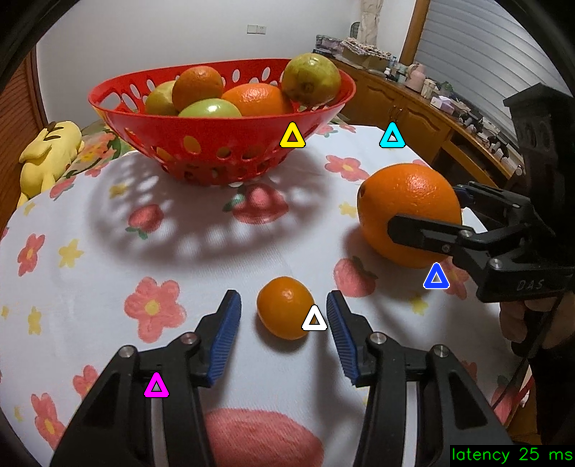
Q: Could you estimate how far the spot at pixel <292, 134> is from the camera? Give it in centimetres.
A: About 13.0 centimeters
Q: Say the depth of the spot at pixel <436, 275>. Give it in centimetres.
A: About 16.9 centimeters
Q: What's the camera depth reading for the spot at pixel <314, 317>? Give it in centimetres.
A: About 11.3 centimeters
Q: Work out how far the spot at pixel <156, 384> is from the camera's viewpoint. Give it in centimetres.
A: About 9.0 centimeters
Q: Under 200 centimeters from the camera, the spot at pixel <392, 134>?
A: Yes
